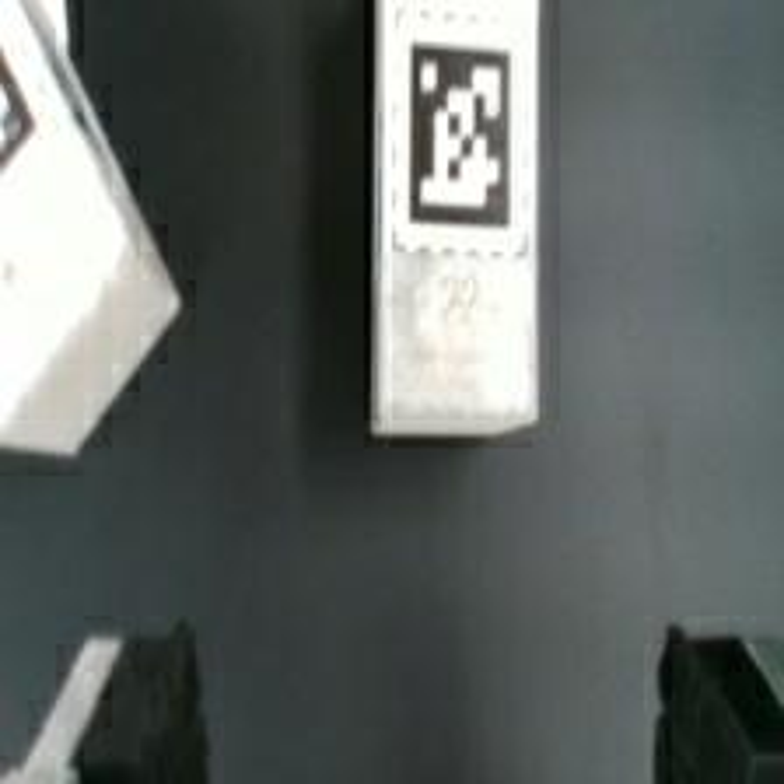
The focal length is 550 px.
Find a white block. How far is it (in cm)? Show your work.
Pixel: (456, 257)
Edges: (376, 218), (533, 218)
Apparent size = 533 - 376 = 157 px
Physical size ~ 3.0 cm
Distance = focal length * physical size / apparent size = 550 * 3.0 / 157 = 10.5 cm
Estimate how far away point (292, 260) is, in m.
0.13
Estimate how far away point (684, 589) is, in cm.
13.5
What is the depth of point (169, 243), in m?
0.13
